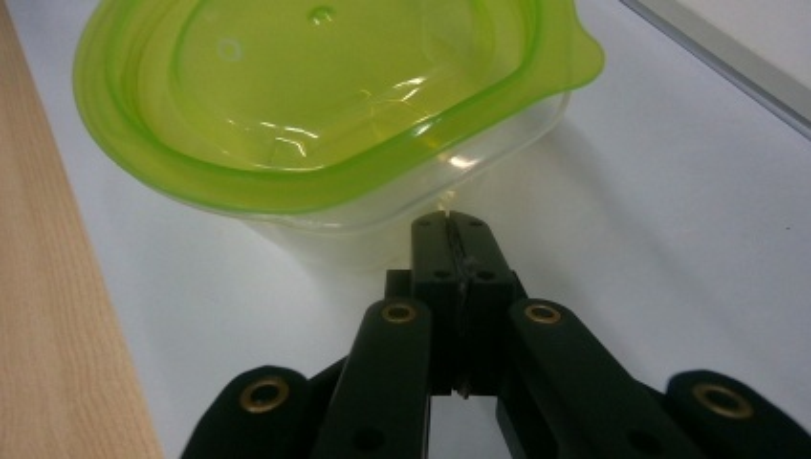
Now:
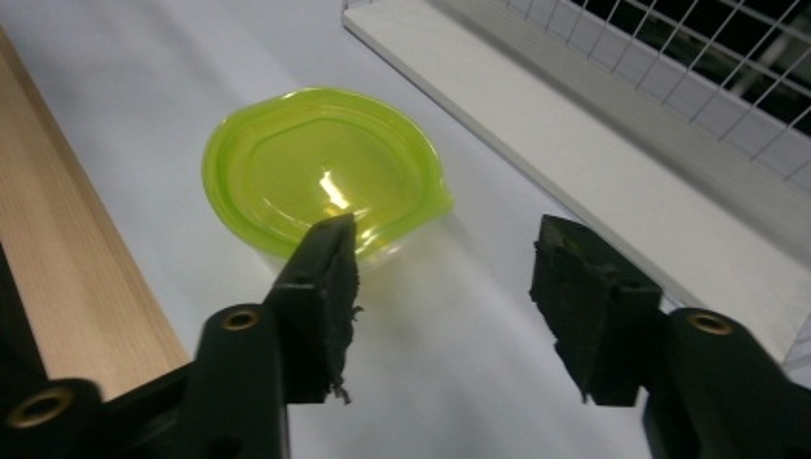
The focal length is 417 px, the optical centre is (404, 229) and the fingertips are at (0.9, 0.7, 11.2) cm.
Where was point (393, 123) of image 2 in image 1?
out of view
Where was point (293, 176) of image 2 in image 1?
[265, 60]
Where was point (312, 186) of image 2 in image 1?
[306, 64]
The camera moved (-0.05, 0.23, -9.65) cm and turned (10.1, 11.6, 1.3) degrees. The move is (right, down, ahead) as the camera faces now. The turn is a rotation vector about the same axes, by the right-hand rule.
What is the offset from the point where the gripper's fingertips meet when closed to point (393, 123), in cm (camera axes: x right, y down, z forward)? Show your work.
Same point in image 1: out of view, so can't triangulate
Depth by eye: about 20.4 cm
Right of the camera = (x - centre x) * depth / focal length = (393 - 404) * 20.4 / 417 = -0.5 cm
Down from the camera = (y - centre y) * depth / focal length = (123 - 229) * 20.4 / 417 = -5.2 cm
From the fingertips = (right, down, depth) - fingertips = (-0.5, -5.2, 20.4) - (0.9, 0.7, 11.2) = (-1.4, -5.9, 9.2) cm
Is that point where the fingertips would close? no
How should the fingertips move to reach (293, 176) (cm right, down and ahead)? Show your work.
Same point in image 1: (265, 60)
Lens distortion: small
With the camera's turn undone = (265, 60) rotated by (-10.1, -11.6, -1.3) degrees = (171, 134)
Disparity in x = 171 - 293 = -122 px
Pixels from centre = 171 - 404 = -233 px
Depth = (focal length * move right - pixels from centre * move ahead) / disparity = (417 * (-0.05) - (-233) * (-9.65)) / (-122) = (-20.85 - 2248.45) / (-122) = -2269.3 / (-122) = 18.6 cm
Right of the camera = (x - centre x) * depth / focal length = (293 - 404) * 18.6 / 417 = -5.0 cm
Down from the camera = (y - centre y) * depth / focal length = (176 - 229) * 18.6 / 417 = -2.4 cm
From the fingertips = (right, down, depth) - fingertips = (-5.0, -2.4, 18.6) - (0.9, 0.7, 11.2) = (-5.9, -3.1, 7.4) cm
Is that point where the fingertips would close? no
